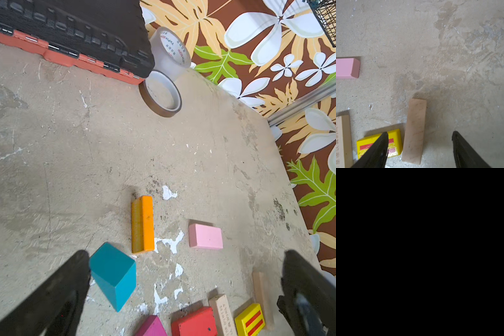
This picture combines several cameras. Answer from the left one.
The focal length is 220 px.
In the left-right direction, how far is the teal block at (113,273) from the fingers? Tell me briefly. -> 6.9 centimetres to the left, approximately.
The teal block at (113,273): still ahead of the fingertips after they advance 10 centimetres in the direction they face? -> No
